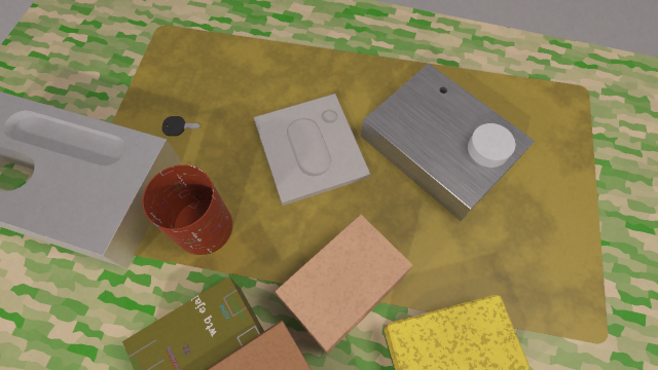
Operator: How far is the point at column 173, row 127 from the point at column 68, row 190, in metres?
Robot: 0.13 meters.
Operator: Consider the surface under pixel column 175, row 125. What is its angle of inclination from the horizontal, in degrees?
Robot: 0°.
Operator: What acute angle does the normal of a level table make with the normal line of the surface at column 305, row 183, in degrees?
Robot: 0°.
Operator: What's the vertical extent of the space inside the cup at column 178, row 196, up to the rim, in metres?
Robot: 0.08 meters.
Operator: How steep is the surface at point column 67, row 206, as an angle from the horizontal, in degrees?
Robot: 0°.
